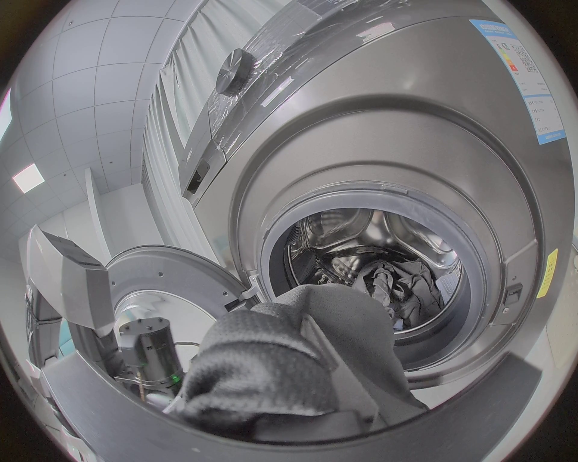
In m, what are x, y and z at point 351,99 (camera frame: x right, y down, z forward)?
(0.048, -0.103, 0.094)

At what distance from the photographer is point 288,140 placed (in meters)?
0.14

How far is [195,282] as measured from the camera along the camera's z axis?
254mm

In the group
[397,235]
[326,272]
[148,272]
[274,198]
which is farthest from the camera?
[326,272]

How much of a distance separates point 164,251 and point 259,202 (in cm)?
21.8

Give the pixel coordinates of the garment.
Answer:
[289,361]

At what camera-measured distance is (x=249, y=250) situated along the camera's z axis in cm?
27.0

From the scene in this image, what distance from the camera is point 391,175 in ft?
0.36

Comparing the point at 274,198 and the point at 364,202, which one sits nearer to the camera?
the point at 364,202

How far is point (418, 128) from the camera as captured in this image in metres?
0.08

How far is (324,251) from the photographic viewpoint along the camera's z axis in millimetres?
535

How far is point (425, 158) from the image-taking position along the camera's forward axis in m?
0.09

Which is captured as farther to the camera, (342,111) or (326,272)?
(326,272)

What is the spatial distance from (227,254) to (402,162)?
0.32 meters

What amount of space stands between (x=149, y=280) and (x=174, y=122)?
1.57 m

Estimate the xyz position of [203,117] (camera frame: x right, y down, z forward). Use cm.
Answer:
(-14.2, -18.7, 20.1)

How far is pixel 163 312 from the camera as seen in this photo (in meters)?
0.23

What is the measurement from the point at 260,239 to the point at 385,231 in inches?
13.03
